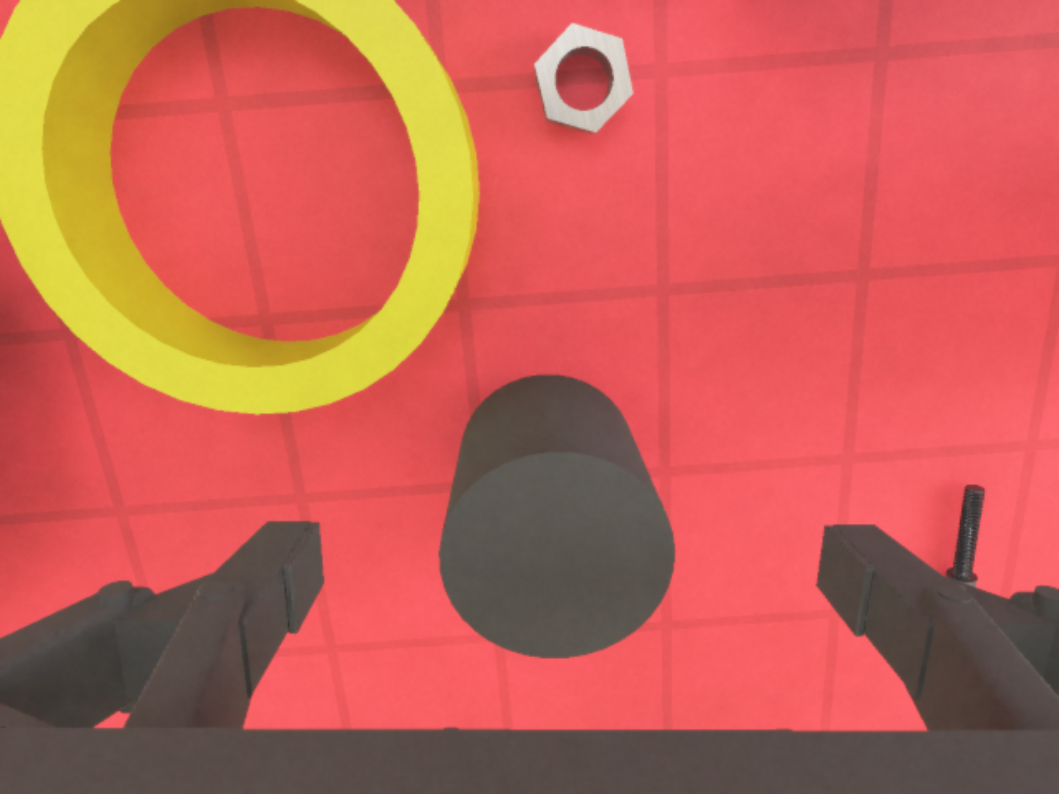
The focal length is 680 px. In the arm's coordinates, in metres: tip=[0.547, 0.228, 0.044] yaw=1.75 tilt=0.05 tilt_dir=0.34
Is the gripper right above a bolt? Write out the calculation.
Bolt: pixel (968, 536)
Spot straight below the gripper: (571, 550)
Error right in the image ≈ 0.115 m
Error up in the image ≈ -0.023 m (as if seen from straight overhead; perspective puts the point's pixel above the landing spot)
Image right, in the arm's axes = (cos(yaw), sin(yaw)) = (cos(1.75), sin(1.75)) = (-0.178, 0.984)
Image up, in the arm's axes = (-sin(yaw), cos(yaw)) = (-0.984, -0.178)
Move = error right × image right + error up × image up = 0.115 × (-0.178, 0.984) + (-0.023) × (-0.984, -0.178) = (0.002, 0.117) m
Goal = tip + move = (0.547, 0.228) + (0.002, 0.117) = (0.549, 0.345) m
Length of the move = √(0.002² + 0.117²) = 0.117 m
Lined up (within 0.02 m)? 0.117 ≥ 0.02, so no
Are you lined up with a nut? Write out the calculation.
Nut: pixel (611, 65)
Spot straight below the gripper: (571, 550)
Error right in the image ≈ 0.009 m
Error up in the image ≈ 0.093 m
Image right, in the arm's axes = (cos(yaw), sin(yaw)) = (cos(1.75), sin(1.75)) = (-0.178, 0.984)
Image up, in the arm's axes = (-sin(yaw), cos(yaw)) = (-0.984, -0.178)
Move = error right × image right + error up × image up = 0.009 × (-0.178, 0.984) + 0.093 × (-0.984, -0.178) = (-0.093, -0.008) m
Goal = tip + move = (0.547, 0.228) + (-0.093, -0.008) = (0.454, 0.220) m
Length of the move = √((-0.093)² + (-0.008)²) = 0.093 m
Lined up (within 0.02 m)? 0.093 ≥ 0.02, so no
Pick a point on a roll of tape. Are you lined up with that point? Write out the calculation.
Roll of tape: pixel (96, 252)
Spot straight below the gripper: (571, 550)
Error right in the image ≈ -0.104 m
Error up in the image ≈ 0.052 m
Image right, in the arm's axes = (cos(yaw), sin(yaw)) = (cos(1.75), sin(1.75)) = (-0.178, 0.984)
Image up, in the arm's axes = (-sin(yaw), cos(yaw)) = (-0.984, -0.178)
Move = error right × image right + error up × image up = -0.104 × (-0.178, 0.984) + 0.052 × (-0.984, -0.178) = (-0.033, -0.112) m
Goal = tip + move = (0.547, 0.228) + (-0.033, -0.112) = (0.514, 0.116) m
Length of the move = √((-0.033)² + (-0.112)²) = 0.117 m
Lined up (within 0.02 m)? 0.117 ≥ 0.02, so no
